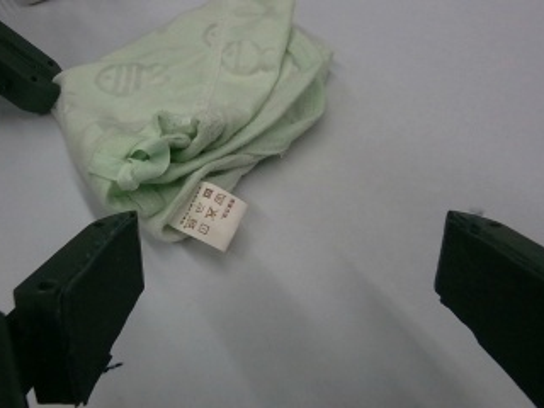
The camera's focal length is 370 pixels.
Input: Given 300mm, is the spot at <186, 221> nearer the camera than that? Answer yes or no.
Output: yes
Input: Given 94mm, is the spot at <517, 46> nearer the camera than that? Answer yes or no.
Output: no
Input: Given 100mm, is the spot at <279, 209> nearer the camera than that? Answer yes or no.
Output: no
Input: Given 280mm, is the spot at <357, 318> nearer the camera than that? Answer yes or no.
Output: yes
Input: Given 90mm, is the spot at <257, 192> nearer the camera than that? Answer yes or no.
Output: no
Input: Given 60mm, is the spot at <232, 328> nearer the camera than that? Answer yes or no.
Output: no
